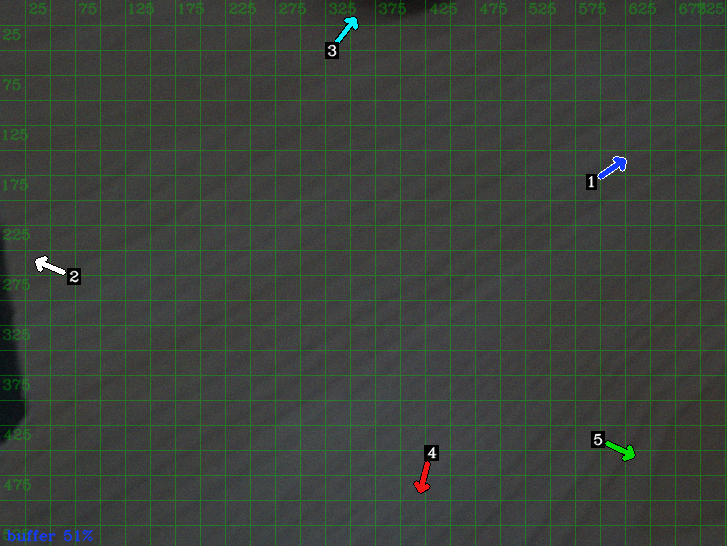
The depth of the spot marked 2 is 189 mm.
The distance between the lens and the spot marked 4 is 154 mm.
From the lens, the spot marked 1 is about 225 mm away.
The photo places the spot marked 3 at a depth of 270 mm.
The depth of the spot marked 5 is 161 mm.
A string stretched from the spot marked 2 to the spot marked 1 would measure 133 mm.
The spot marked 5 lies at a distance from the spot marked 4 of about 37 mm.
